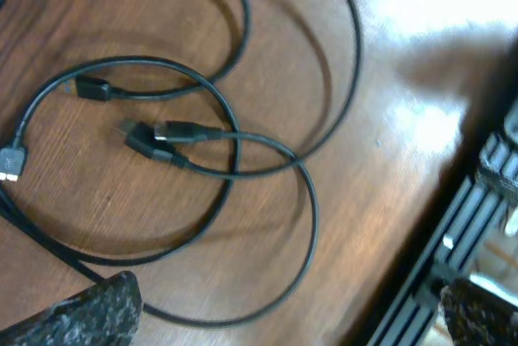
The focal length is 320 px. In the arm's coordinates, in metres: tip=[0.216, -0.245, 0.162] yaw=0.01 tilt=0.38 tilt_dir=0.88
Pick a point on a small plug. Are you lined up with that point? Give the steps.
Small plug: pixel (173, 131)
Spot straight below the gripper: (245, 185)
Gap right in the picture ≈ -0.051 m
Gap up in the picture ≈ 0.044 m
Picture right, in the arm's axes = (cos(yaw), sin(yaw)) = (cos(0.01), sin(0.01)) = (1.000, 0.010)
Picture up, in the arm's axes = (-sin(yaw), cos(yaw)) = (-0.010, 1.000)
Move = gap right · picture right + gap up · picture up = -0.051 · (1.000, 0.010) + 0.044 · (-0.010, 1.000) = (-0.051, 0.043) m
New position = tip + move = (0.216, -0.245) + (-0.051, 0.043) = (0.165, -0.202) m
Distance to move = √((-0.051)² + 0.043²) = 0.067 m
Lined up (within 0.02 m)? 0.067 ≥ 0.02, so no
